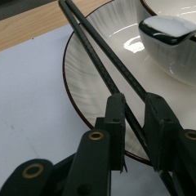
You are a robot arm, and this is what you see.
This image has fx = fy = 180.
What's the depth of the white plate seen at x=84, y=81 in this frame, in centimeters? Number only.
14
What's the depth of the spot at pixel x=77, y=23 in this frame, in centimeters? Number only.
15
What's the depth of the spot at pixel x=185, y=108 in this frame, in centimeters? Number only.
13
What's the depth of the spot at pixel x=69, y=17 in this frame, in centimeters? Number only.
15
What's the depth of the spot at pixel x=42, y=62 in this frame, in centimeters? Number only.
19
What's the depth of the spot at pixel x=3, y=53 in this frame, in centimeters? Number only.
20
